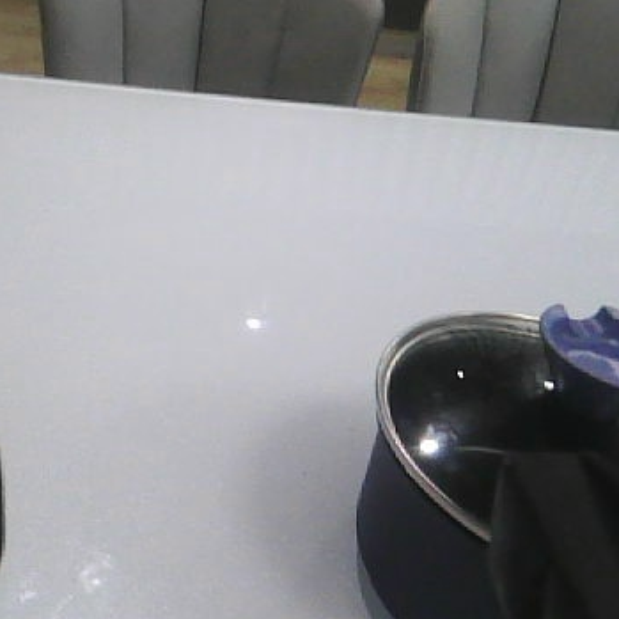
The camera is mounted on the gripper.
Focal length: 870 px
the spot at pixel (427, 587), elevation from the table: 42 millimetres
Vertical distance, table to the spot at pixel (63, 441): 0 millimetres
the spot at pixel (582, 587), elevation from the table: 270 millimetres
